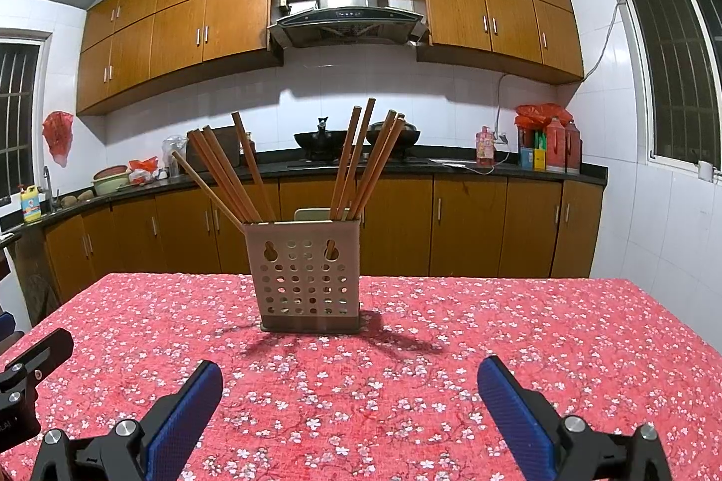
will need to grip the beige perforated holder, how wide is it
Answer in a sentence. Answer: It measures about 12.9 centimeters.
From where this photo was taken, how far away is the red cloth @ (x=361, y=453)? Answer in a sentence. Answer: It's 21.9 centimeters away.
